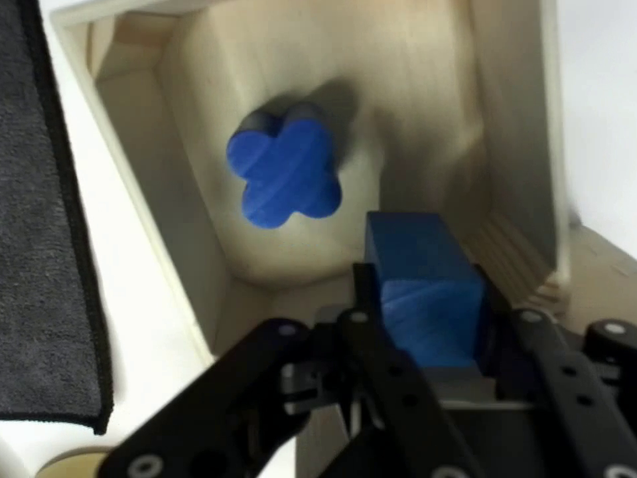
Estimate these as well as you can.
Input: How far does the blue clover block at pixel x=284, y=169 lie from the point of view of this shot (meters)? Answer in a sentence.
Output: From the viewpoint of this photo, the blue clover block at pixel x=284, y=169 is 0.16 m away.
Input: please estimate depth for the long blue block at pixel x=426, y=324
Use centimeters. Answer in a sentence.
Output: In camera coordinates, the long blue block at pixel x=426, y=324 has a depth of 15 cm.
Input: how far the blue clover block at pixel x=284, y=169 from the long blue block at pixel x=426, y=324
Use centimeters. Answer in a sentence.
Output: The segment joining the blue clover block at pixel x=284, y=169 and the long blue block at pixel x=426, y=324 has a length of 7 cm.
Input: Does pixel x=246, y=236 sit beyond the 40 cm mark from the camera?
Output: no
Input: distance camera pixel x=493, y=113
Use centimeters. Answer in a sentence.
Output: Pixel x=493, y=113 is at a depth of 19 cm.
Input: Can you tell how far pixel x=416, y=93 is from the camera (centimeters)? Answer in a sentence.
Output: From where the picture was taken, pixel x=416, y=93 is about 20 cm away.
